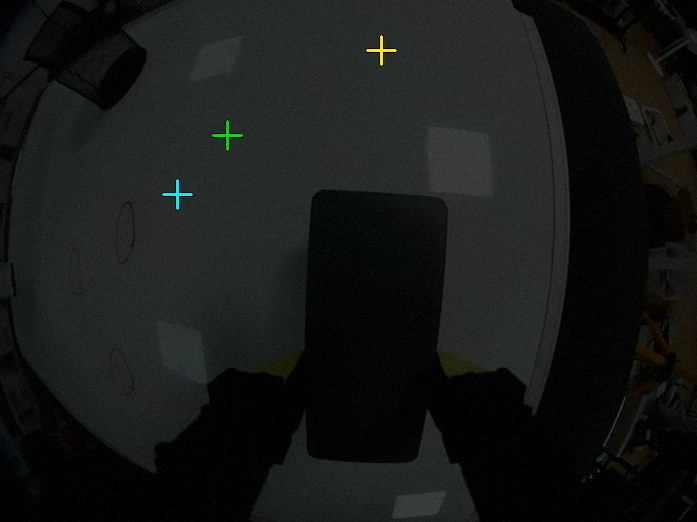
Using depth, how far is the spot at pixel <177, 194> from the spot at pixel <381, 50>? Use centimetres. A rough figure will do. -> 18
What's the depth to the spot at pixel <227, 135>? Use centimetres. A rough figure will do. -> 16
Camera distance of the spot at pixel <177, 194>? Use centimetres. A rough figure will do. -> 16
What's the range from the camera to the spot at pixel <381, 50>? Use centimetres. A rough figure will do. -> 15
